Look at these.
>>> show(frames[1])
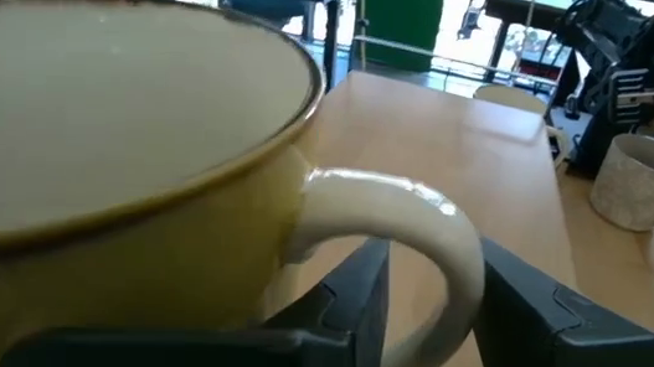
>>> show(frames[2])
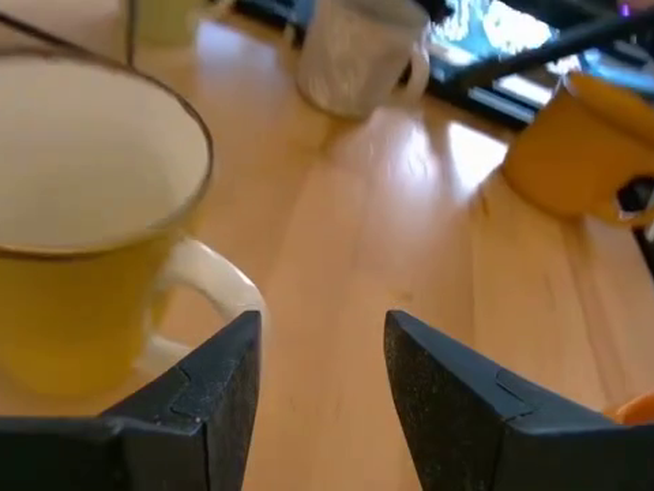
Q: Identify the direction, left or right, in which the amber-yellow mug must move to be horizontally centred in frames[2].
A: left
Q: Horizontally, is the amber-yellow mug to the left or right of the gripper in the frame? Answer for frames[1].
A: left
